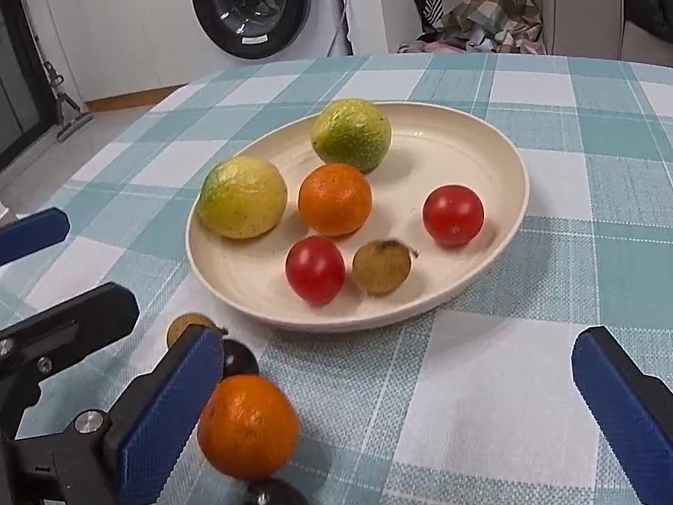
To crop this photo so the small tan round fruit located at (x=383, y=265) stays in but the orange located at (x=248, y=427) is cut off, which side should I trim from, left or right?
left
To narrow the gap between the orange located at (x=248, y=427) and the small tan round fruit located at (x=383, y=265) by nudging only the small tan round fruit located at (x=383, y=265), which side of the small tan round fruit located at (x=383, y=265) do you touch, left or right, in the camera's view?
right
